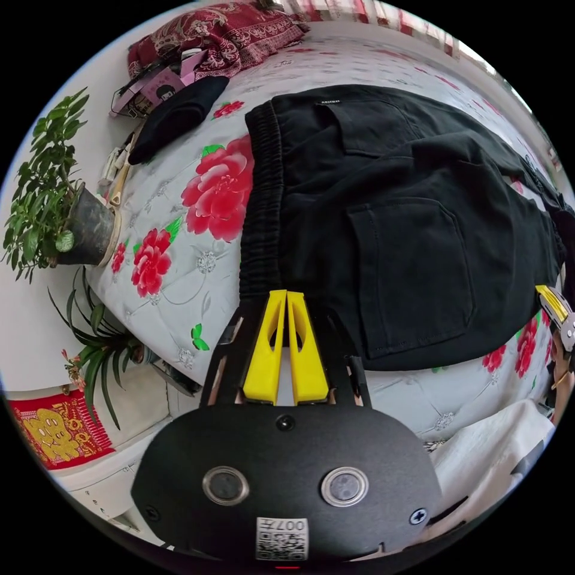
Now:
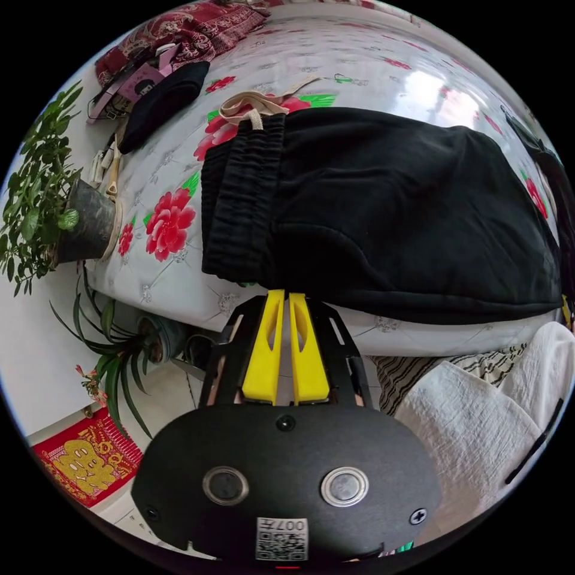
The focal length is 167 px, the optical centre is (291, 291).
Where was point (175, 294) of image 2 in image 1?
[148, 331]
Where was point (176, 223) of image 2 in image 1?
[156, 265]
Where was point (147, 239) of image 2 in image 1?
[133, 268]
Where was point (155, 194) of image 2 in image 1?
[146, 225]
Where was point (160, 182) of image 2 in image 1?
[151, 215]
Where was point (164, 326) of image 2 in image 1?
hidden
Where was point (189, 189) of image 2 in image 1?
[170, 235]
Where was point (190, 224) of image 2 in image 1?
[166, 272]
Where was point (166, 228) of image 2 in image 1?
[148, 266]
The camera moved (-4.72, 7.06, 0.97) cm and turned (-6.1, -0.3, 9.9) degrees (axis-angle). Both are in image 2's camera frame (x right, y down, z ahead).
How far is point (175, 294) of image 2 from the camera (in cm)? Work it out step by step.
In image 1: (148, 331)
Lens distortion: too large to triangulate
Depth ≈ 19.4 cm
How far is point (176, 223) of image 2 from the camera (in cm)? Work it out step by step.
In image 1: (156, 265)
Lens distortion: too large to triangulate
Depth ≈ 19.1 cm
